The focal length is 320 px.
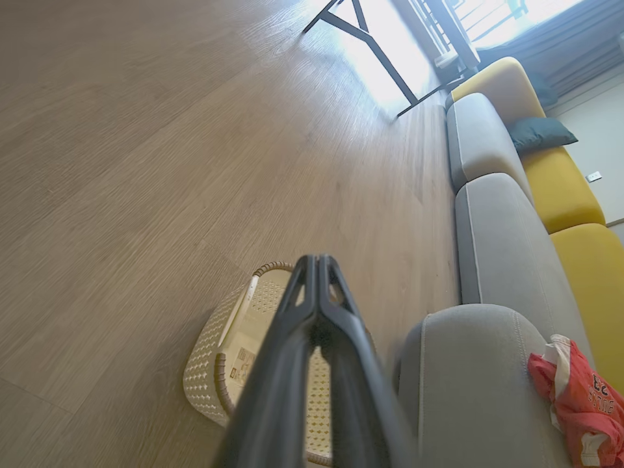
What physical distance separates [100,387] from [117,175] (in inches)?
12.62

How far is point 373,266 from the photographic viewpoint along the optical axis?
96.0cm

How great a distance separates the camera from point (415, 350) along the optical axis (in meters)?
0.780

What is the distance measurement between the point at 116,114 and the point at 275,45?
26.78 inches

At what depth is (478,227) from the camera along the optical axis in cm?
145.6

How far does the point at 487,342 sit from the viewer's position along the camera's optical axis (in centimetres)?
66.2

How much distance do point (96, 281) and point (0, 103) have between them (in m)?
0.292

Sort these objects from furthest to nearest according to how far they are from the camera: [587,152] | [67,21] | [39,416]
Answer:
1. [587,152]
2. [67,21]
3. [39,416]

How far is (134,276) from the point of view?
19.36 inches

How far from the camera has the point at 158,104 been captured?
0.636 metres

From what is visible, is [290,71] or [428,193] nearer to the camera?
[290,71]

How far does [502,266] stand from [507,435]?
0.839m

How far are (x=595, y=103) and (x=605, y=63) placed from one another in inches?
21.43

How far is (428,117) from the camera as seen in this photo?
6.949 ft

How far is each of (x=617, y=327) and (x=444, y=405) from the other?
1243 millimetres

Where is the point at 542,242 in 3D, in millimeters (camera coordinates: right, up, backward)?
(1027, -37, -1359)

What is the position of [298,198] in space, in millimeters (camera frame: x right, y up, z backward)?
(-37, 94, -835)

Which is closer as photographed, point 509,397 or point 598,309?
point 509,397

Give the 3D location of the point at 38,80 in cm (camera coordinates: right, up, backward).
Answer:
(-43.4, 24.3, -49.4)

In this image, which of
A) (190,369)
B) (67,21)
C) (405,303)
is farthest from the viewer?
(405,303)

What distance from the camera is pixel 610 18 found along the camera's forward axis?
2554mm

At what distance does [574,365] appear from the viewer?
532 mm
